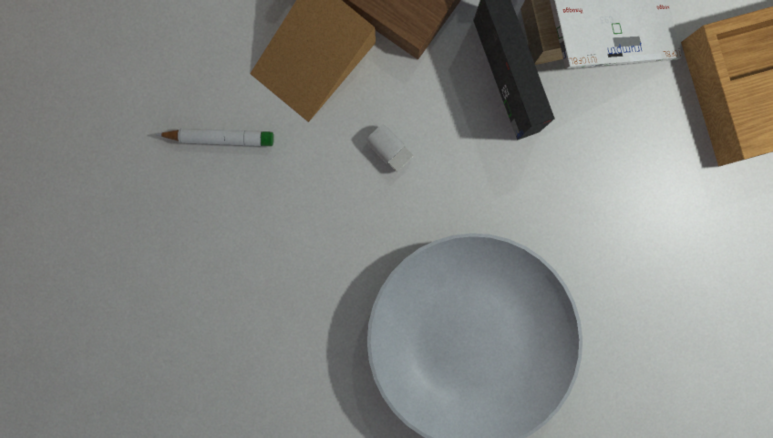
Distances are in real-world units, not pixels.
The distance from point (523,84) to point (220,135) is 27 centimeters.
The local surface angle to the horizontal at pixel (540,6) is 0°.
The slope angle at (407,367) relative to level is 31°.
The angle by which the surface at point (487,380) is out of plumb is 90°.
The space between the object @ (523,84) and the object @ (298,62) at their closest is 9 centimeters.
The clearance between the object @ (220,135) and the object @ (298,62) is 3 centimeters.
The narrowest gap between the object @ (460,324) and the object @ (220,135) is 16 centimeters.
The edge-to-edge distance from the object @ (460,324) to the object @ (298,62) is 16 centimeters.
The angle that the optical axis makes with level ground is 87°.
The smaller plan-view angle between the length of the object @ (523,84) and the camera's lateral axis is 70°.
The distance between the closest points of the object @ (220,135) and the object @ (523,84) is 21 centimeters.
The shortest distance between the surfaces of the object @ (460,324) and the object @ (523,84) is 9 centimeters.
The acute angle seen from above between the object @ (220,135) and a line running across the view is 2°.
